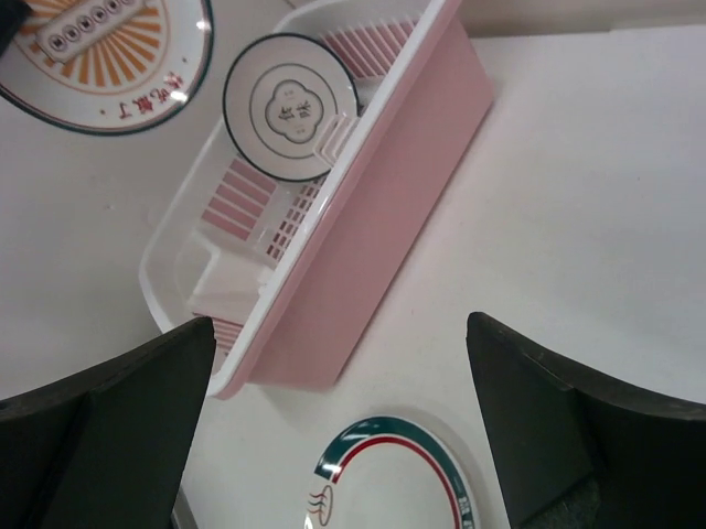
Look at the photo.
Checking pixel 547,471 against pixel 15,228, the farther from the camera turns out to be pixel 15,228.
For pixel 638,214 versus pixel 600,117, the deeper object is pixel 600,117.
From where the picture was taken, pixel 138,166 is about 70 centimeters away.
Looking at pixel 395,123 and pixel 226,185, the one further back is pixel 226,185.
Pixel 638,214 and pixel 547,471 sit about 32 centimeters from each other.
Pixel 138,166 lies at a distance from pixel 395,123 of about 51 centimeters.
From pixel 15,228 to pixel 226,185 it is 33 centimeters.
